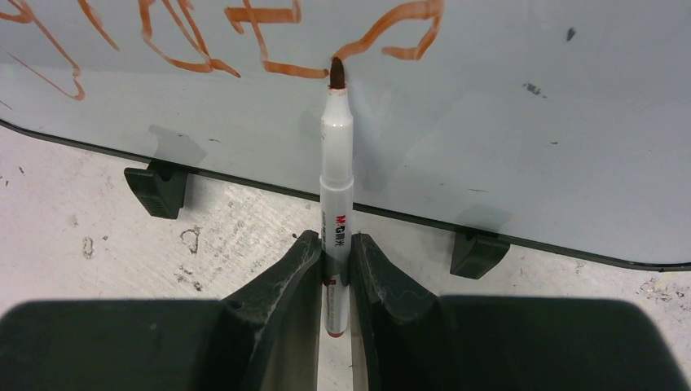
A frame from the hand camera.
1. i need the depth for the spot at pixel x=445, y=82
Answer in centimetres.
I'd estimate 7.6cm.
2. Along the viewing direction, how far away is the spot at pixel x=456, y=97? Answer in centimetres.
It's about 7.9cm away.
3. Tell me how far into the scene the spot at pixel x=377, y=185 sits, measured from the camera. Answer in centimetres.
Its depth is about 12.7cm.
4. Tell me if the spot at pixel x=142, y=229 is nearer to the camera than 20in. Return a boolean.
True
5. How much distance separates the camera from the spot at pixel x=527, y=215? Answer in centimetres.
12.1cm, roughly.
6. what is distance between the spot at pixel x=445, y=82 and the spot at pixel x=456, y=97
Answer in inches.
Just about 0.2in.
